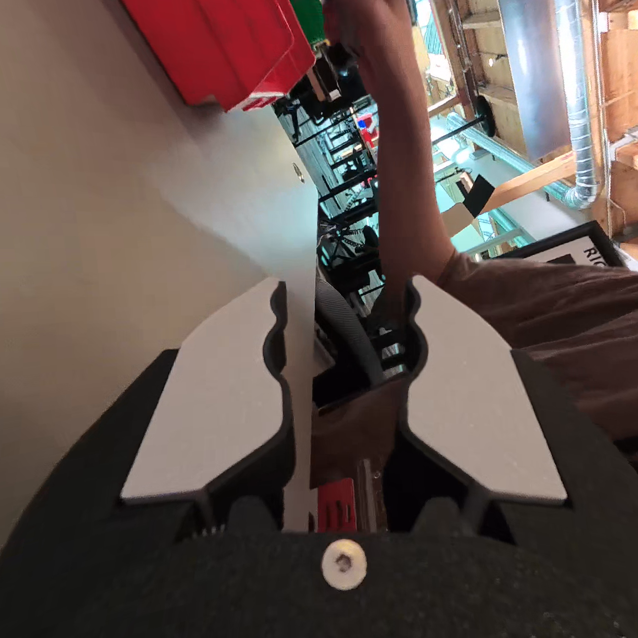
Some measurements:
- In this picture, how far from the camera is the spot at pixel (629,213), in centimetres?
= 398.2
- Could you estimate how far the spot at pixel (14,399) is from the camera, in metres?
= 0.118
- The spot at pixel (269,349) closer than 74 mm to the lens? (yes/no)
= No.
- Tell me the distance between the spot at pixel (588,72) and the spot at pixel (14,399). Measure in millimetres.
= 4435
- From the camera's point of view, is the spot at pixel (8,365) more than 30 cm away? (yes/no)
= No.
